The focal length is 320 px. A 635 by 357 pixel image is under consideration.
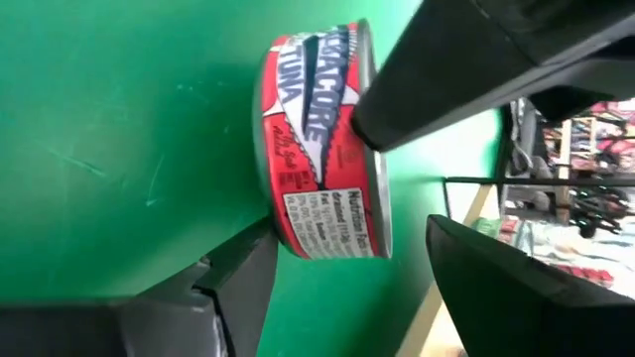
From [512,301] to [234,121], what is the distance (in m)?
0.11

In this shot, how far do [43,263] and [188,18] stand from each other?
86mm

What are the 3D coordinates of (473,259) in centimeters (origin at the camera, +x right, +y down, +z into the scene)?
(3.8, 2.0, 7.8)

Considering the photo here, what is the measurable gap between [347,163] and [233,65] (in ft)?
0.24

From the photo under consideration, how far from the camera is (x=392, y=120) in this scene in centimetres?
7.3

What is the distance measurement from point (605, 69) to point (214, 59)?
0.12 m

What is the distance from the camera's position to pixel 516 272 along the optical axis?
68 millimetres

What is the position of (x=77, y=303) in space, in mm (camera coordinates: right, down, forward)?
(-26, 14, 35)

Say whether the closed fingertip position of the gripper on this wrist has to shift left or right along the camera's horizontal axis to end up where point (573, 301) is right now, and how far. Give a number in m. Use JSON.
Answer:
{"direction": "right", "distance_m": 0.035}

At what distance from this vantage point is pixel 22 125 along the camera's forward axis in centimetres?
7.9

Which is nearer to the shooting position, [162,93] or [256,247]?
[256,247]

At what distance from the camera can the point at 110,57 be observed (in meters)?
0.09

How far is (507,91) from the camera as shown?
2.70 inches

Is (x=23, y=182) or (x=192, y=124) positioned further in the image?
(x=192, y=124)

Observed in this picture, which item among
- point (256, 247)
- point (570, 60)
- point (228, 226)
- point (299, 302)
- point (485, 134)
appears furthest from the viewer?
point (485, 134)

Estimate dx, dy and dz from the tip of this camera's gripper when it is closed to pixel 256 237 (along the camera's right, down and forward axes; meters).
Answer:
(-0.027, -0.002, -0.021)

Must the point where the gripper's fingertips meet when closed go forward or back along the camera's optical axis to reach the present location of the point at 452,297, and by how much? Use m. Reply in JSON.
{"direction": "back", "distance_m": 0.022}

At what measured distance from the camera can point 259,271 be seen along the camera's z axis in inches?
3.38

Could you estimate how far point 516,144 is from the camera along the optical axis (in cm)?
51.4

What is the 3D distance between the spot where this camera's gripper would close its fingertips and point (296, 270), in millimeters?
60

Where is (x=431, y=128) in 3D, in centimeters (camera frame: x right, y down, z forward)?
(2.6, -1.1, 7.2)

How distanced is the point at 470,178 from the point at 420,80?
0.884 feet

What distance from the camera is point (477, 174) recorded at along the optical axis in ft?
1.42

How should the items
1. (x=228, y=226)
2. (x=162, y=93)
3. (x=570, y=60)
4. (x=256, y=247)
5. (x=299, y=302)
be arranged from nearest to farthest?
(x=570, y=60) → (x=256, y=247) → (x=162, y=93) → (x=228, y=226) → (x=299, y=302)

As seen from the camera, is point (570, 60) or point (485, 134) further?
point (485, 134)

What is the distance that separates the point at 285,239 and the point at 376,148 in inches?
1.60

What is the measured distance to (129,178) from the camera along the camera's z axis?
9.8 centimetres
